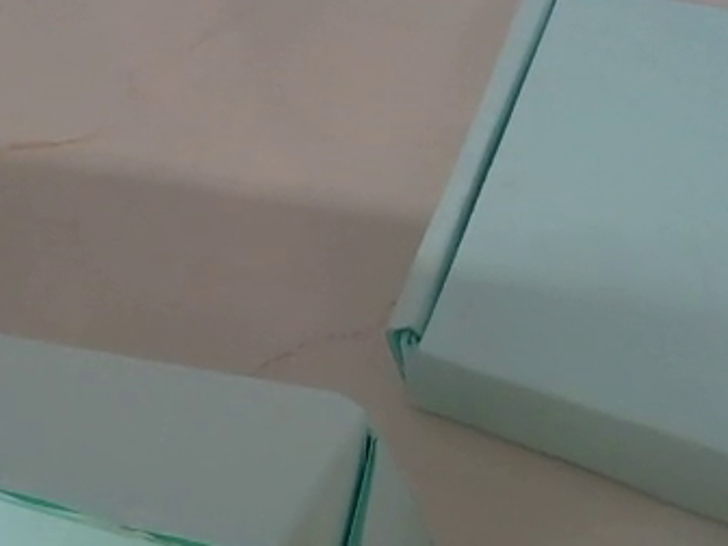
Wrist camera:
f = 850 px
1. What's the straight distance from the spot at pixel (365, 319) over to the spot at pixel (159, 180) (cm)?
They're about 7.9 cm apart.
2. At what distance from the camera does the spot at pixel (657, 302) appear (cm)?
It's roughly 17.5 cm from the lens.
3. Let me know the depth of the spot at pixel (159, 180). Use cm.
The spot at pixel (159, 180) sits about 25.5 cm away.
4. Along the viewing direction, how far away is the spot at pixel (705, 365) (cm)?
Somewhere near 16.8 cm.
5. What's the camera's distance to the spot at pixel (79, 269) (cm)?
Around 24.5 cm.
